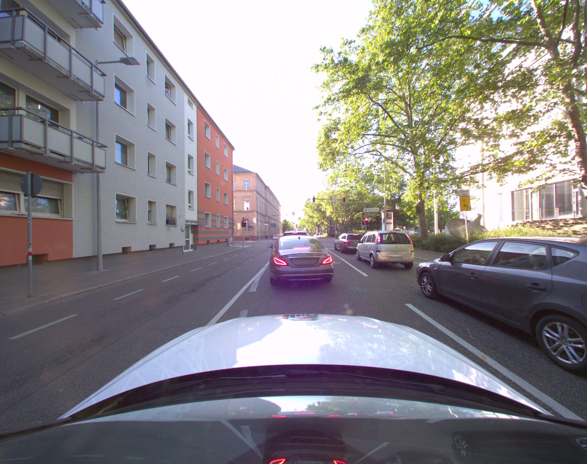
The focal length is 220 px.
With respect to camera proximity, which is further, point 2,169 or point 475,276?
point 2,169

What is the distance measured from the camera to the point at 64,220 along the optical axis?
7952mm

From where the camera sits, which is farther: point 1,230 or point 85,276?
point 85,276

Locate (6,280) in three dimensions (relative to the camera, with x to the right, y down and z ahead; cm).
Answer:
(-859, 144, 648)

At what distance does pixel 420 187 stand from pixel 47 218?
1982cm

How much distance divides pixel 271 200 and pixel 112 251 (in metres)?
57.2

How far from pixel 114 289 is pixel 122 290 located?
1.13 ft

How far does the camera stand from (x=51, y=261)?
765 cm

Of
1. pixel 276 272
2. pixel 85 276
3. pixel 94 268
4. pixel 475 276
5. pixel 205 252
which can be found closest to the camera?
pixel 475 276

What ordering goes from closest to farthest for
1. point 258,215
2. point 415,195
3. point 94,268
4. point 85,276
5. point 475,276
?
point 475,276 < point 85,276 < point 94,268 < point 415,195 < point 258,215

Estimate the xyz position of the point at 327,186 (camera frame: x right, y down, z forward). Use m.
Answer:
(6.71, -9.86, 49.89)

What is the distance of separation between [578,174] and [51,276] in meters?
18.1

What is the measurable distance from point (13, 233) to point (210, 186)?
49.3ft

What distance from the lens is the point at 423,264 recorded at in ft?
17.2

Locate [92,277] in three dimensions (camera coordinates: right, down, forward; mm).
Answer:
(-7358, 1656, 7864)

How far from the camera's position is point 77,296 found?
237 inches

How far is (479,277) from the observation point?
3553 mm

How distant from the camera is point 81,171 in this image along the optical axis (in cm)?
830

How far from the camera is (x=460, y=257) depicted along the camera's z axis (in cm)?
433

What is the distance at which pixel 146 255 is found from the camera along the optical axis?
12.4 metres

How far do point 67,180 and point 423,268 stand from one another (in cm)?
1211

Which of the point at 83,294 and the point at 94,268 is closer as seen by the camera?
the point at 83,294

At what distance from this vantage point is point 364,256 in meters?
10.6
